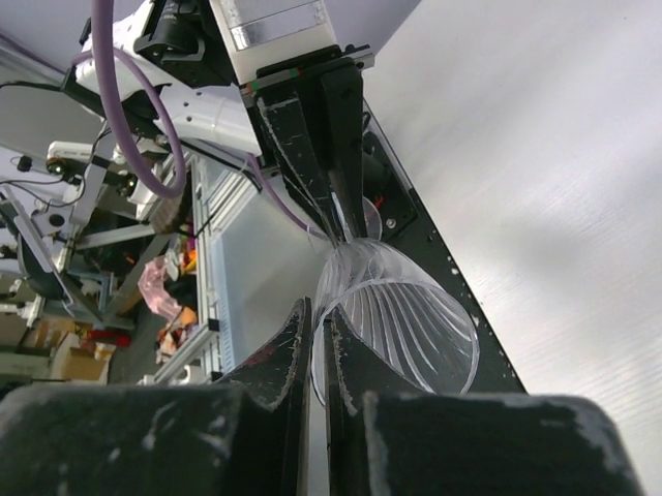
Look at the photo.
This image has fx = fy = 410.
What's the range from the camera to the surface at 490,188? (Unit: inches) I'd say 18.4 in.
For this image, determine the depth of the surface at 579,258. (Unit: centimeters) Its depth is about 37.6 cm.
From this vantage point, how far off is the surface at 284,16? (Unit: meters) Its depth is about 0.170 m.
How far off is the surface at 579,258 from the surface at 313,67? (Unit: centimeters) My estimate is 30.7 cm.
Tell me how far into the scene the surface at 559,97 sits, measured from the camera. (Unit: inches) I'd estimate 17.1 in.
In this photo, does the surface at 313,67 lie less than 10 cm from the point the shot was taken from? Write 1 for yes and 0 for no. 0
